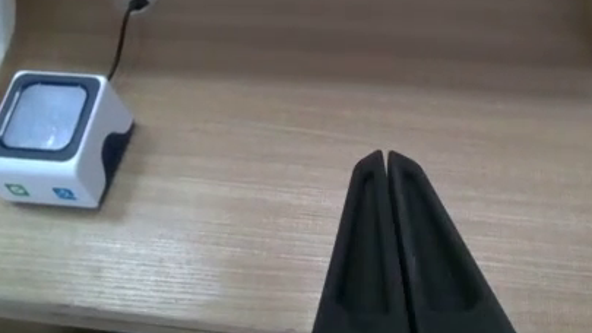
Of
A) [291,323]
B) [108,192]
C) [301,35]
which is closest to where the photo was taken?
[291,323]

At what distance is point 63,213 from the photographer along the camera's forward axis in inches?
18.09

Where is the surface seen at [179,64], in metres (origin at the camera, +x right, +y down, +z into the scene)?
(-0.131, -0.115, 0.565)

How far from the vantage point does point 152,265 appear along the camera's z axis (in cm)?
42.4

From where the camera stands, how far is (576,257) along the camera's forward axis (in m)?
0.39

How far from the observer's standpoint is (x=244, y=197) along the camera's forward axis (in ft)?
1.49

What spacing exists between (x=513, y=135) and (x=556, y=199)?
0.08m

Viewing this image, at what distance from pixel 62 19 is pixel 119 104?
216 millimetres

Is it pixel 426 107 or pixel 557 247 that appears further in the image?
pixel 426 107

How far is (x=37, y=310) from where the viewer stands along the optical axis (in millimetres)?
420

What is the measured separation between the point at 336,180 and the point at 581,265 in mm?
230

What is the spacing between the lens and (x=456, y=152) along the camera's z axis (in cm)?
46.3

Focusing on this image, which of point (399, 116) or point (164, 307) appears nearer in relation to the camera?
point (164, 307)

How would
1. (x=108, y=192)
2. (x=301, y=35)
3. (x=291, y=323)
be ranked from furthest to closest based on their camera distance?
(x=301, y=35)
(x=108, y=192)
(x=291, y=323)

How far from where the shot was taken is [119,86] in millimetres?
550

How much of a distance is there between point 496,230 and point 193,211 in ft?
0.91

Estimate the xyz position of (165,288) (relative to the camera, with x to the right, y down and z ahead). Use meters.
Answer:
(-0.109, 0.103, 0.410)

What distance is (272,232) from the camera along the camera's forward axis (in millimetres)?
431

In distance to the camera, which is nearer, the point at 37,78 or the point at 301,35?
the point at 37,78

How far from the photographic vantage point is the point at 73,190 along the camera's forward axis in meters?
0.44

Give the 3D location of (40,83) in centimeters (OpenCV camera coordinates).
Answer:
(-23.4, -7.5, 46.9)

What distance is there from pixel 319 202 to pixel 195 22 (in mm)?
300

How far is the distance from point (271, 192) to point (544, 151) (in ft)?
0.90
